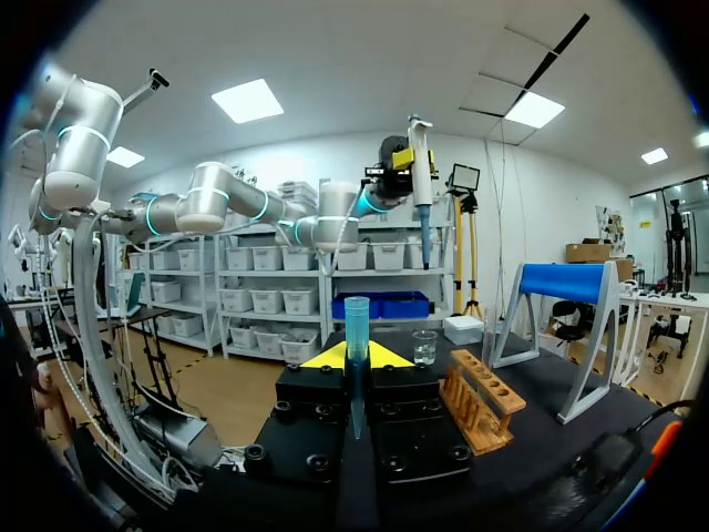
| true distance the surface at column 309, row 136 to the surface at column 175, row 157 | 219.7 centimeters |
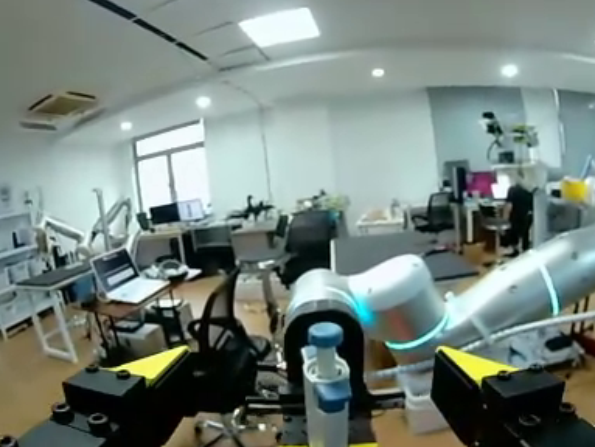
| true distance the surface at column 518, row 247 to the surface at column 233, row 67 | 436.8 centimeters |
